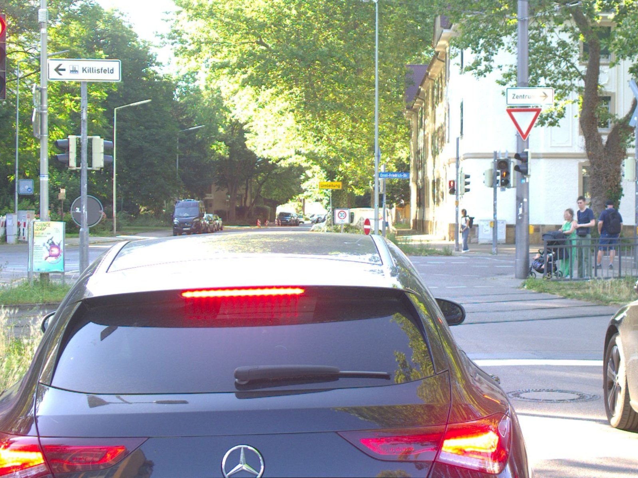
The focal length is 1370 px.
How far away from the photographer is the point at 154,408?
3831 mm

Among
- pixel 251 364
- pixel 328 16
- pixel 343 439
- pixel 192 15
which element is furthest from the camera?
pixel 192 15

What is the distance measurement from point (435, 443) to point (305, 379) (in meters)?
0.40

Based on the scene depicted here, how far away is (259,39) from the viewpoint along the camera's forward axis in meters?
63.5

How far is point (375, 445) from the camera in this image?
11.7 ft

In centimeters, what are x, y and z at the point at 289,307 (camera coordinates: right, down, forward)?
(-9, 20, 407)

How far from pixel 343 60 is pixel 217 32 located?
754cm

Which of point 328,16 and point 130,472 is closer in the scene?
point 130,472

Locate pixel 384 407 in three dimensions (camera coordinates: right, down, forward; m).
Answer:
(0.18, 0.46, 3.75)

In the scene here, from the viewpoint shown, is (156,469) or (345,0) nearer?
(156,469)

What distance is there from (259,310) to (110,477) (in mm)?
722

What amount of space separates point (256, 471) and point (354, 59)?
5884cm

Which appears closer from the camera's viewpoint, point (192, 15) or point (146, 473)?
point (146, 473)

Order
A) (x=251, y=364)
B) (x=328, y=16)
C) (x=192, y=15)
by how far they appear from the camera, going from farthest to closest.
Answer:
(x=192, y=15) → (x=328, y=16) → (x=251, y=364)

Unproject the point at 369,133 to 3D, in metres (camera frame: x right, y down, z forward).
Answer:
(2.41, -5.01, 64.97)

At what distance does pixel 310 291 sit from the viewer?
4.17 m

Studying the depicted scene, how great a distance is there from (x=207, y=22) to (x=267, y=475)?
214 feet

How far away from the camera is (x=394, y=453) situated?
3.67m

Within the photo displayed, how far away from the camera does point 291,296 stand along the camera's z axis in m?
4.04

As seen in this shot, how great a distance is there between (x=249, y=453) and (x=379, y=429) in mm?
390

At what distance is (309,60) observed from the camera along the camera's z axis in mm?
65144

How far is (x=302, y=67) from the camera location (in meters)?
62.5

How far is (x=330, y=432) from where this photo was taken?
3606 mm
